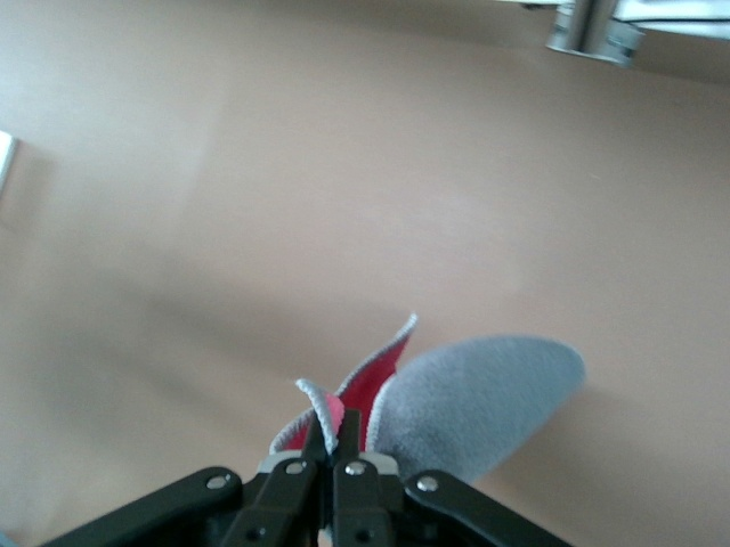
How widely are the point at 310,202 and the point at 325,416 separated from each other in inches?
17.39

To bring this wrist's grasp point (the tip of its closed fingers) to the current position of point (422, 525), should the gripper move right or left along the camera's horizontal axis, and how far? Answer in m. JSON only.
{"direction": "right", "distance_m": 0.024}

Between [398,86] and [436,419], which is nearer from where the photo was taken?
[436,419]

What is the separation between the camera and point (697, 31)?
1.445 feet

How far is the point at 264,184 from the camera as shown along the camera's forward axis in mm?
584

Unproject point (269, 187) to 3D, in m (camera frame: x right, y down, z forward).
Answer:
(-0.129, -0.116, 0.580)

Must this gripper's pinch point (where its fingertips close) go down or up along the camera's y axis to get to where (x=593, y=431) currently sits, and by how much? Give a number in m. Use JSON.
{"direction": "down", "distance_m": 0.095}

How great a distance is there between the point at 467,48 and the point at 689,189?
284 millimetres

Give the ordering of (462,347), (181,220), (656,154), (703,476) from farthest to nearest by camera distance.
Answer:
(181,220), (656,154), (703,476), (462,347)

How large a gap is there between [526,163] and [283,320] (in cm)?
33.9

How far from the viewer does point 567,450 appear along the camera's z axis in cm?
43.9

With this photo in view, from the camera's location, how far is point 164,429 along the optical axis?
1.949 ft

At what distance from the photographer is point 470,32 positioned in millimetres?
516

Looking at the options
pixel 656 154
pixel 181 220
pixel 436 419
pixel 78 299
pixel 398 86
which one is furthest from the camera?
pixel 78 299

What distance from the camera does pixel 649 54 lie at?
0.45 metres

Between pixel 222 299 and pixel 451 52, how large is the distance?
420 mm

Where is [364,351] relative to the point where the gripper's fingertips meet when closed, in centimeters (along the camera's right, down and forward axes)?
(0.7, 2.9, 35.2)

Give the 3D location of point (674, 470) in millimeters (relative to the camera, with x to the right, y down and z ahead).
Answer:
(288, 183, 410)

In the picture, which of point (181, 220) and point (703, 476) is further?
point (181, 220)

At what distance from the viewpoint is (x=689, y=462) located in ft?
1.33

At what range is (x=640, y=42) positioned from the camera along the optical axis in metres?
0.46

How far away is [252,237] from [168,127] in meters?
0.23

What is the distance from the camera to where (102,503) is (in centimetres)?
61.5

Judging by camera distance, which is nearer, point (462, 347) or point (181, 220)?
point (462, 347)

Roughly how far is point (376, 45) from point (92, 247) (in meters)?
0.51

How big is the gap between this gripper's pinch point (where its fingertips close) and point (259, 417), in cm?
42.3

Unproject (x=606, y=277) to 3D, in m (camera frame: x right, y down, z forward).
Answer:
(0.241, 0.002, 0.445)
